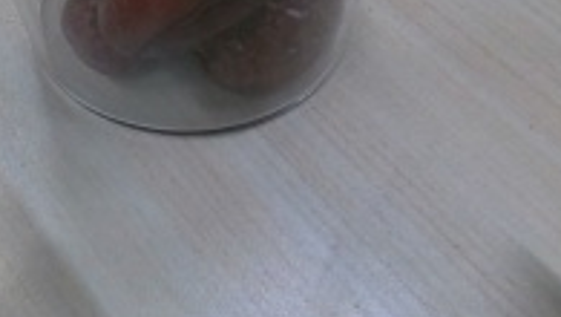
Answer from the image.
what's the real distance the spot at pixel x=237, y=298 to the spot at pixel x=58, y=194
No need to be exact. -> approximately 35 mm
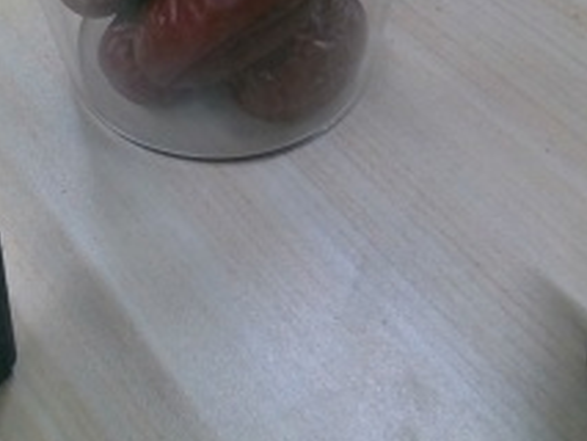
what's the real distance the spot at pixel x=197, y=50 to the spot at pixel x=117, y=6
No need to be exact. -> approximately 14 mm
